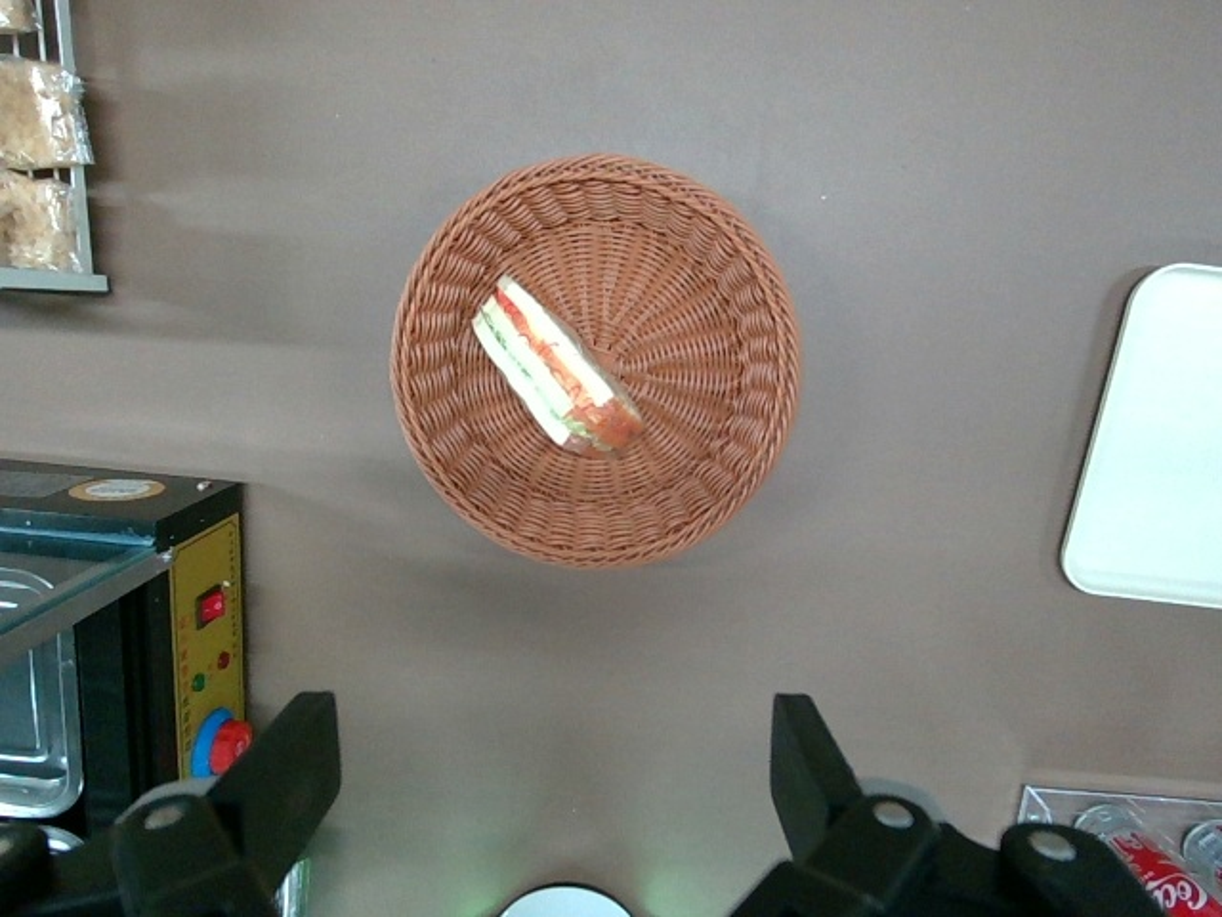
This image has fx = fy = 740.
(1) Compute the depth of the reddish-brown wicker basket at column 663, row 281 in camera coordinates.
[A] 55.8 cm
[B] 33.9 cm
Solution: A
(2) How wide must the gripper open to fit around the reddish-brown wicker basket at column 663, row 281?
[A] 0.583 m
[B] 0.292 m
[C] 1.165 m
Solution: B
